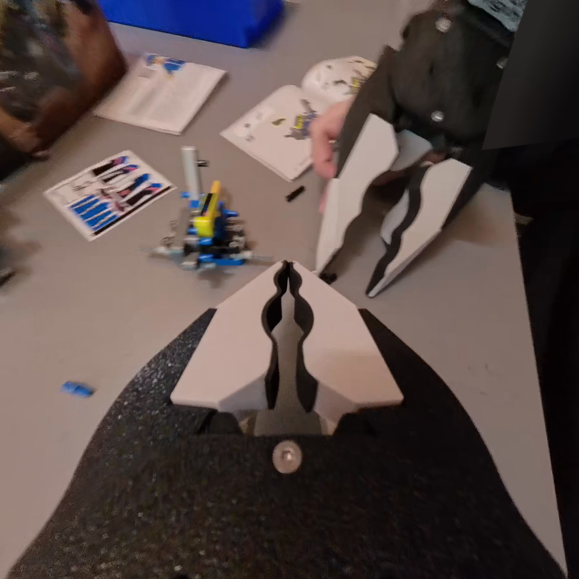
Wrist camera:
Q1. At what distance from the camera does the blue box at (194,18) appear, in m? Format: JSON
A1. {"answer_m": 0.339}

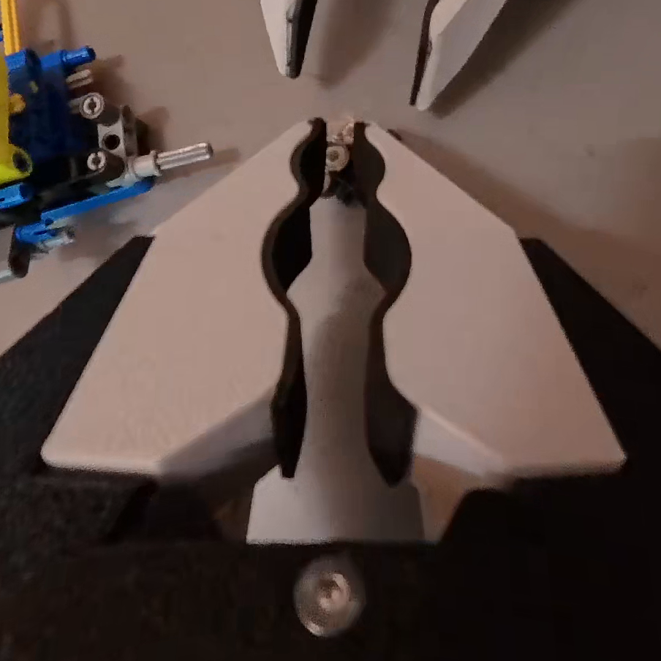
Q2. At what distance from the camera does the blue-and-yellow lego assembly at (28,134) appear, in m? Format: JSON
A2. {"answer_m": 0.145}

